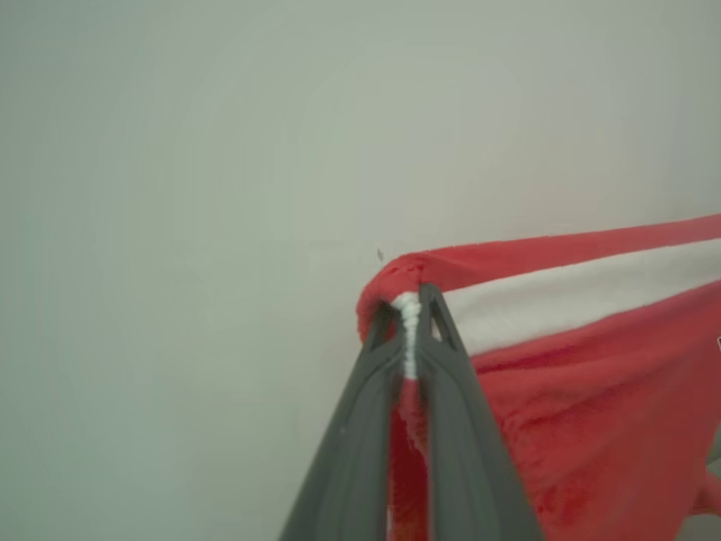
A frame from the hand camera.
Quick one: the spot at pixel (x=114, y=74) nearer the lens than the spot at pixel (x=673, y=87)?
yes
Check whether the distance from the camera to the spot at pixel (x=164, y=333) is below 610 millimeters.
yes
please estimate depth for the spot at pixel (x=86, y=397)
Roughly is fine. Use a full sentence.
The distance between the camera and the spot at pixel (x=86, y=397) comes out to 255 millimeters.
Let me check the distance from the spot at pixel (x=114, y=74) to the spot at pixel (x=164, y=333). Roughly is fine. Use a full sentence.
The actual distance between the spot at pixel (x=114, y=74) and the spot at pixel (x=164, y=333) is close to 159 millimeters.
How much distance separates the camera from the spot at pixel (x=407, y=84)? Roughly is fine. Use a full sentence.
The range from the camera to the spot at pixel (x=407, y=84) is 251 millimeters.
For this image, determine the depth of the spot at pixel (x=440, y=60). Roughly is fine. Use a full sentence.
The depth of the spot at pixel (x=440, y=60) is 252 millimeters.
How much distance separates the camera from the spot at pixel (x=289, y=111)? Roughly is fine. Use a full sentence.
In this image, the depth of the spot at pixel (x=289, y=111) is roughly 242 millimeters.
